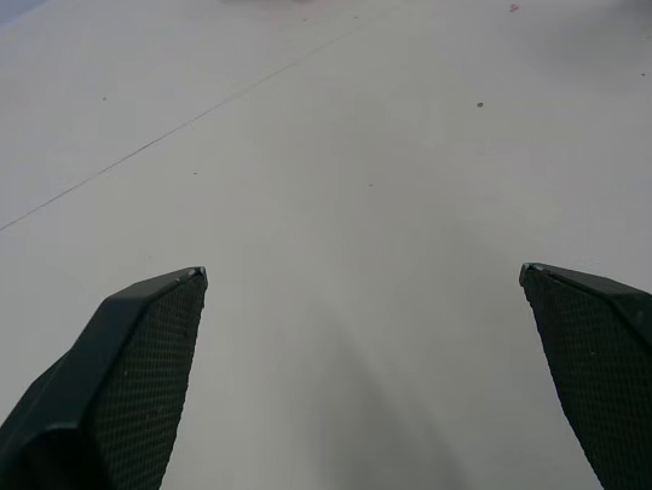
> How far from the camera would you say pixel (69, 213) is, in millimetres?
294 millimetres
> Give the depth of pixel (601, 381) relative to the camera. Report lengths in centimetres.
7.6 centimetres
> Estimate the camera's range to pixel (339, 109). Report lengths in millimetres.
273 millimetres
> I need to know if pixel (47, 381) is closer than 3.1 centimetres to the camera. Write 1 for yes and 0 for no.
0
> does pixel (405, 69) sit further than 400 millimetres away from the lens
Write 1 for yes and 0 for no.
0
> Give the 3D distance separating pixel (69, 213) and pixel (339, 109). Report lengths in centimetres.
17.9 centimetres
